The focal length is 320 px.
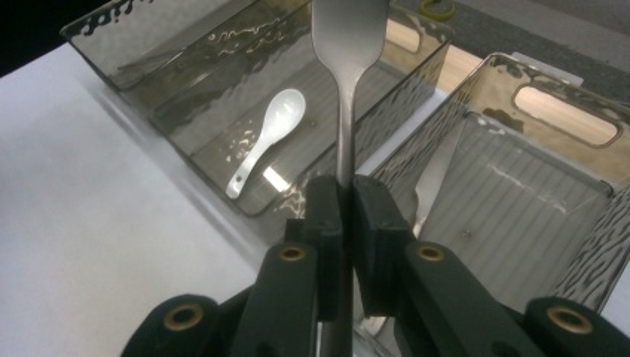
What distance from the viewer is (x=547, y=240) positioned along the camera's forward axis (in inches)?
10.90

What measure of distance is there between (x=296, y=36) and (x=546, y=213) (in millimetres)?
311

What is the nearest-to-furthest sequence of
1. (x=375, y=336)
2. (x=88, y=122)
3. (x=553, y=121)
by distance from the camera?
(x=375, y=336) < (x=553, y=121) < (x=88, y=122)

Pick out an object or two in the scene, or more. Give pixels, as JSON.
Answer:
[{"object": "metal utensil", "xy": [349, 89]}]

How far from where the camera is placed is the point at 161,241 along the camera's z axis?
1.015 ft

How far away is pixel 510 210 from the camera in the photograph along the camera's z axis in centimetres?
29.3

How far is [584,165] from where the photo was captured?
302 mm

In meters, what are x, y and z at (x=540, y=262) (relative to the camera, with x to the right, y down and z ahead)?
(0.189, 0.070, 0.268)

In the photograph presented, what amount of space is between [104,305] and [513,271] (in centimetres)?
35.3

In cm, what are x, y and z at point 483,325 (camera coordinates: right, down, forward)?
(2.5, 2.2, 4.7)

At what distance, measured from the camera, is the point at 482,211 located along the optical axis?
0.965 feet

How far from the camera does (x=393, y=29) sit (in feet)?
1.180

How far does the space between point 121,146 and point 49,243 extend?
0.122 metres

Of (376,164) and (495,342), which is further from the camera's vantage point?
(376,164)

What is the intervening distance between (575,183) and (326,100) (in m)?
0.262

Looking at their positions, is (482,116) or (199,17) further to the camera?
(199,17)

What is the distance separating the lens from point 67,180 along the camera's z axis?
1.170 ft

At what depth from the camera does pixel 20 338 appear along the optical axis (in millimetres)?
277
